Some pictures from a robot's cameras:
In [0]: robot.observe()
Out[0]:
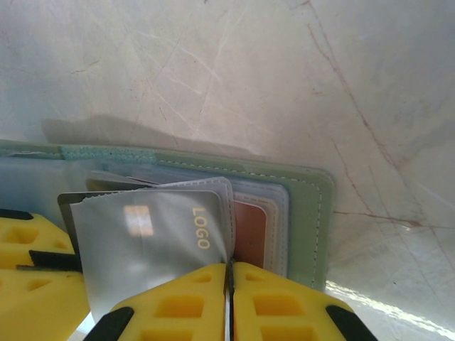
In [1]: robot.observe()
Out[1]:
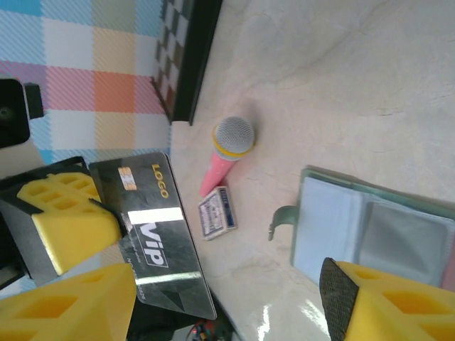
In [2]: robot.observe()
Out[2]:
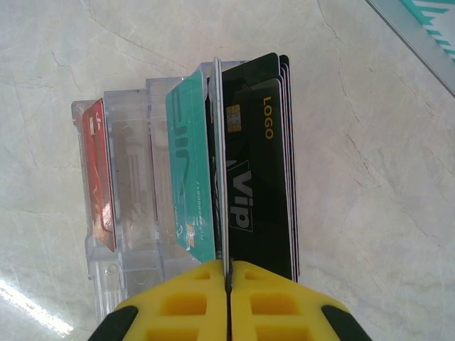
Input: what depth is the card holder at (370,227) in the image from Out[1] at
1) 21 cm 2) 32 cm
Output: 1
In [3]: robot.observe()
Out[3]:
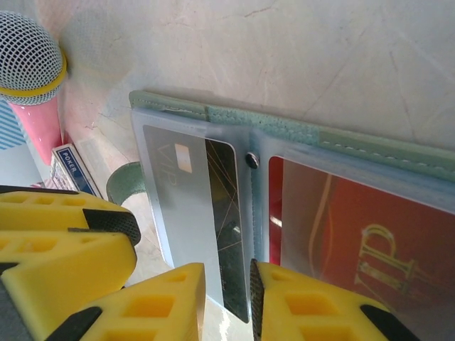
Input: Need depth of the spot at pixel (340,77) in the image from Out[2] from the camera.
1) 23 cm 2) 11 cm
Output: 1
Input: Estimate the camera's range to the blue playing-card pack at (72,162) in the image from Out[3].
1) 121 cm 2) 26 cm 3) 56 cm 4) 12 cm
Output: 2
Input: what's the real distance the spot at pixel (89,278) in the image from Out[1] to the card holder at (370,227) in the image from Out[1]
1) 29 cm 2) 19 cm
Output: 2
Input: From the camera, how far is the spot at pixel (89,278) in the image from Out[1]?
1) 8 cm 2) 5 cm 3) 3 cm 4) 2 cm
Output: 1
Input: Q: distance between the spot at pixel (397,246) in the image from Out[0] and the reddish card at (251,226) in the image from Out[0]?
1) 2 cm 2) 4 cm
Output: 2
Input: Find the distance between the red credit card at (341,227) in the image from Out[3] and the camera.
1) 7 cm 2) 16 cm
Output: 1
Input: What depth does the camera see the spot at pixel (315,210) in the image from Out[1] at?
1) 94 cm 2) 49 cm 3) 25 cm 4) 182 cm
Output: 3
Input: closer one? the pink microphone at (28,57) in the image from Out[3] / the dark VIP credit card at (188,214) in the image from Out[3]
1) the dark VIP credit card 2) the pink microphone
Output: 1
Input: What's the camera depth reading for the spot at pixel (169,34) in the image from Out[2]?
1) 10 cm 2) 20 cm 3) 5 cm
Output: 2
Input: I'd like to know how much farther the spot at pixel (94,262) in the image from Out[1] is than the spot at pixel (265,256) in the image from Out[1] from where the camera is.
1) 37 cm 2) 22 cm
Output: 1
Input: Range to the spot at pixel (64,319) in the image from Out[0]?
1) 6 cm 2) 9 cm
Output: 2
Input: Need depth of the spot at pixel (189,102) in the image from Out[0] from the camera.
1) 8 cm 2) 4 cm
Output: 1
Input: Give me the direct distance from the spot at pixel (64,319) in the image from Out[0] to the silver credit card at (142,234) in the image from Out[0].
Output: 4 cm
